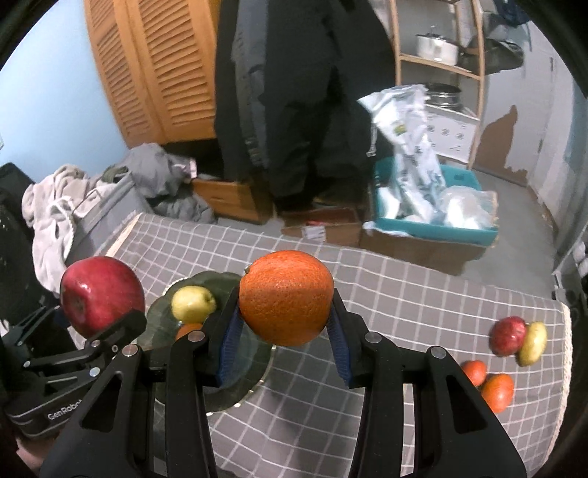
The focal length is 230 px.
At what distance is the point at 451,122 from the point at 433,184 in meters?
0.254

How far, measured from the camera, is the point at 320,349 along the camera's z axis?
0.280 m

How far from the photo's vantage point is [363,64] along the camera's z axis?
1.356 ft

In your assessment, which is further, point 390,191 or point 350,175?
point 350,175

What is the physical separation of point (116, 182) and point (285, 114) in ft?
1.929

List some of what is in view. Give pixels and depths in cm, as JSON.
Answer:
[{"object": "yellow fruit", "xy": [193, 304], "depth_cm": 32.4}]

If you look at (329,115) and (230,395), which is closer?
(230,395)

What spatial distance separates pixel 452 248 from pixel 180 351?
60.4cm

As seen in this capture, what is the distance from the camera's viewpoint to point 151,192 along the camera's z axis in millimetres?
759

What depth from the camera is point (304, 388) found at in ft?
0.803

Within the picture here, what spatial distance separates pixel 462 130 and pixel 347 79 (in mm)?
404

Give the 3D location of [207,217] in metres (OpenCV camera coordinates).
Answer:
(-0.353, -0.096, 0.990)

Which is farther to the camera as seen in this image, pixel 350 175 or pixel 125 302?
pixel 350 175

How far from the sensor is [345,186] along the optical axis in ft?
2.998

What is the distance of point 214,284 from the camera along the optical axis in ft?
1.200

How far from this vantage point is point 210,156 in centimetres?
100.8

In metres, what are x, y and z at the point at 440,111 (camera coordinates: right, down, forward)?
(0.464, -0.376, 0.478)

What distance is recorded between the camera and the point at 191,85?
1.930 ft
